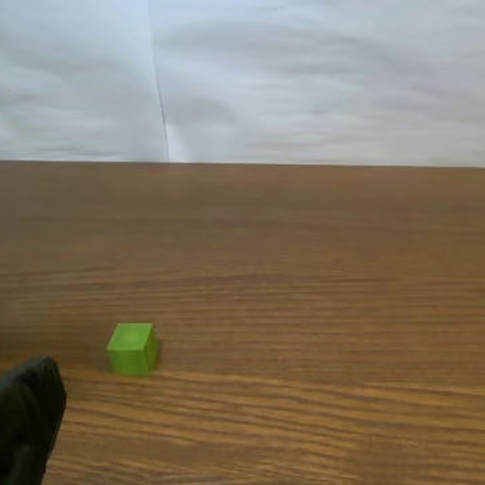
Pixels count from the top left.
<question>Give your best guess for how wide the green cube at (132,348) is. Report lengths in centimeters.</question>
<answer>Around 3.6 centimeters across.</answer>
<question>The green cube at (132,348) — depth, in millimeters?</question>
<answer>Roughly 305 millimeters.</answer>
